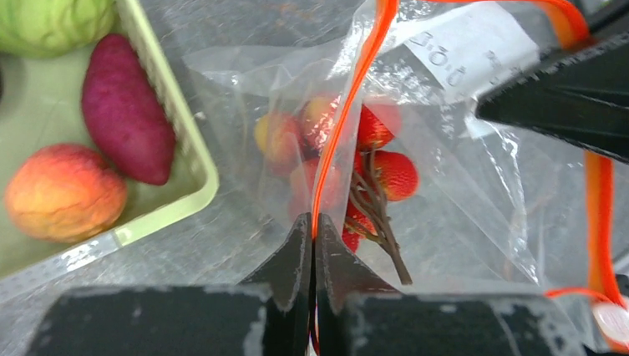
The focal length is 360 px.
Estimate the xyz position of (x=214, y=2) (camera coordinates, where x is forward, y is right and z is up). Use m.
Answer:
(0.315, -0.088, 0.154)

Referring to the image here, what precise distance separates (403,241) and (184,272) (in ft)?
0.668

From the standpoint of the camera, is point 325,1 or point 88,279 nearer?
point 88,279

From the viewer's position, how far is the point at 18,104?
0.258m

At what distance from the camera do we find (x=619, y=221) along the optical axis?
471mm

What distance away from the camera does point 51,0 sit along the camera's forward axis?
0.653ft

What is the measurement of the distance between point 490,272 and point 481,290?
2.4 cm

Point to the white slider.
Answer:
(619,322)

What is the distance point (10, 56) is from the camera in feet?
0.850

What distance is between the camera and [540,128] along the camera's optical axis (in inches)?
6.78

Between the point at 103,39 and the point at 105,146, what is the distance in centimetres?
8.0

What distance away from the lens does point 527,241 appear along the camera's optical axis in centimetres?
41.2

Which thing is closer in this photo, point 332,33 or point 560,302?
point 332,33

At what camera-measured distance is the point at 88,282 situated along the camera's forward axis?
0.870 ft

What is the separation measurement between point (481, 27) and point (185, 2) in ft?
0.819

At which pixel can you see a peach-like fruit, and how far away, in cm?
(64, 191), 21.2 cm

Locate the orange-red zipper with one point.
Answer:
(338, 127)

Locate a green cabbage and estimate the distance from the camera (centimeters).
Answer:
(39,10), 19.8 centimeters

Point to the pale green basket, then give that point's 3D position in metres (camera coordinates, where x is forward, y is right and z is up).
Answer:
(202, 176), at (0.235, -0.073, 0.001)

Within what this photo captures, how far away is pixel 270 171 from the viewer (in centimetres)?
31.2

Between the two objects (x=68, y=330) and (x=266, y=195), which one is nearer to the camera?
(x=68, y=330)

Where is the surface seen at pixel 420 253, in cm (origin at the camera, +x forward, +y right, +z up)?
(36.2, 10.7, -7.6)
